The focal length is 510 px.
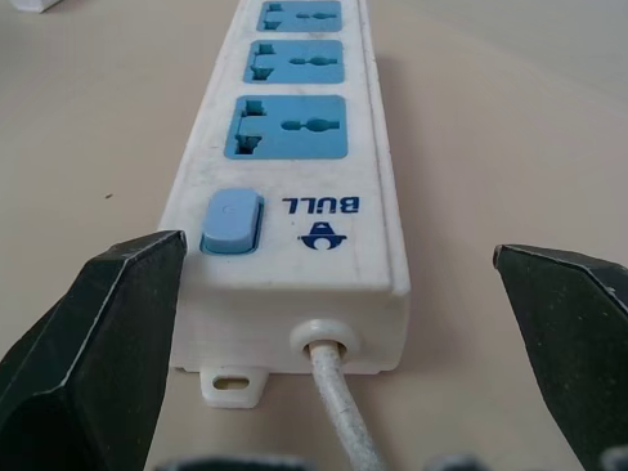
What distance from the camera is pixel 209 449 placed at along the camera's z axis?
0.115 meters

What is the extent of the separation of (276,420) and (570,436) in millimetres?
63

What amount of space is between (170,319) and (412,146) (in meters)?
0.122

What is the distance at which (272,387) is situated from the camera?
0.125 metres

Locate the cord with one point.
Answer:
(341, 420)

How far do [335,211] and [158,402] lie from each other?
5.3 cm

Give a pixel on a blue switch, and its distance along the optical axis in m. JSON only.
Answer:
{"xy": [228, 220], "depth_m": 0.107}

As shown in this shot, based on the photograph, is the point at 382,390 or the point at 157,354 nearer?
the point at 157,354

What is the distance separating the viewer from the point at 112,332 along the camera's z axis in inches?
2.58

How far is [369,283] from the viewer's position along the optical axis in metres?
0.101

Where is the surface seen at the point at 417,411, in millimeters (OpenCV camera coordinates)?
(24, 40, 118)

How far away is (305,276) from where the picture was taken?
3.99 inches

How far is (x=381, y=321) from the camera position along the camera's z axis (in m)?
0.107

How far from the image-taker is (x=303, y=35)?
179 mm

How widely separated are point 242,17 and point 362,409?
14.9 cm

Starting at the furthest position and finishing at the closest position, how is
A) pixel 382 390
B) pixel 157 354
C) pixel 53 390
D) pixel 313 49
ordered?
pixel 313 49 > pixel 382 390 > pixel 157 354 > pixel 53 390

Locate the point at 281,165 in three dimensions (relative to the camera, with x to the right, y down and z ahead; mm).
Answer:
(-8, -18, 127)

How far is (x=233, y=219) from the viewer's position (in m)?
0.107
